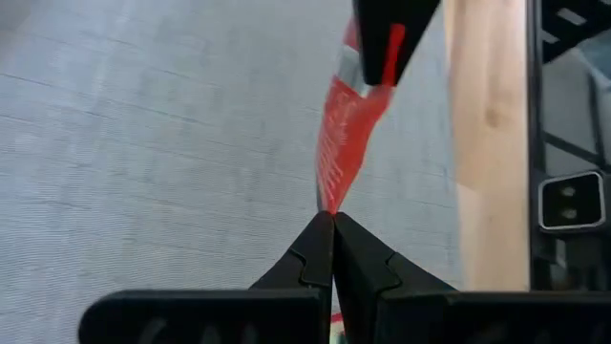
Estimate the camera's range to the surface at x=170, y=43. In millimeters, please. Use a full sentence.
The camera sees the surface at x=170, y=43 at a depth of 214 millimeters.
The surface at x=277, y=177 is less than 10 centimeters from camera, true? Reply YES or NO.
NO.
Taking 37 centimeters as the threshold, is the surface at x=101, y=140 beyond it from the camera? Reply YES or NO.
NO.
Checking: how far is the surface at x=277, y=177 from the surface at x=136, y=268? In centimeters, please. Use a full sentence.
The distance from the surface at x=277, y=177 to the surface at x=136, y=268 is 9.7 centimeters.
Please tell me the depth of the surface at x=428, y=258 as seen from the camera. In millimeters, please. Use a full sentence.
The surface at x=428, y=258 appears at a camera distance of 224 millimeters.
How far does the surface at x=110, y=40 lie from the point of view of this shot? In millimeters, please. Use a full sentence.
The range from the camera to the surface at x=110, y=40 is 202 millimeters.
